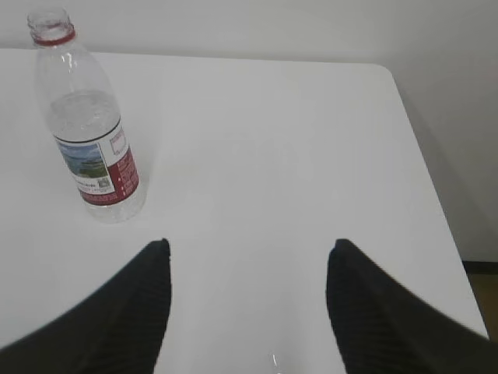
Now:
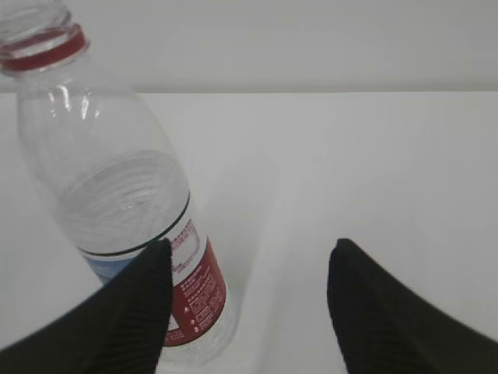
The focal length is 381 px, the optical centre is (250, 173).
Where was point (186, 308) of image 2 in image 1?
[119, 178]
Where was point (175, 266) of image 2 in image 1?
[115, 151]
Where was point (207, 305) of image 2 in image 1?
[130, 179]
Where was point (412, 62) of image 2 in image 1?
[253, 39]
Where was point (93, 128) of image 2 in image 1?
[77, 76]
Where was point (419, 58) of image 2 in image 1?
[257, 36]
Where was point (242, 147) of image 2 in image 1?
[136, 95]
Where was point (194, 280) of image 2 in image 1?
[124, 162]
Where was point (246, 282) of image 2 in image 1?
[148, 177]
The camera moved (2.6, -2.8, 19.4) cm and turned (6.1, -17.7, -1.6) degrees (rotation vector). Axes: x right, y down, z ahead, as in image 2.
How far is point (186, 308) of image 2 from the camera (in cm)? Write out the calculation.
Match in image 1: (119, 178)
Lens distortion: small
Without the rotation = (119, 178) rotated by (-6.1, 17.7, 1.6) degrees = (241, 216)
Shift in y = 216 − 308 = -92 px
Pixels from centre = 216 − 173 = 43 px
Depth = (focal length × move down − pixels from centre × move ahead) / shift = (381 × (-2.8) − 43 × 19.4) / (-92) = (-1066.8 − 834.2) / (-92) = -1901 / (-92) = 20.7 cm
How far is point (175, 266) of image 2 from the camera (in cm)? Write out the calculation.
Match in image 1: (115, 151)
Lens distortion: small
Without the rotation = (115, 151) rotated by (-6.1, 17.7, 1.6) degrees = (238, 190)
Shift in y = 190 − 266 = -76 px
Pixels from centre = 190 − 173 = 17 px
Depth = (focal length × move down − pixels from centre × move ahead) / shift = (381 × (-2.8) − 17 × 19.4) / (-76) = (-1066.8 − 329.8) / (-76) = -1396.6 / (-76) = 18.4 cm
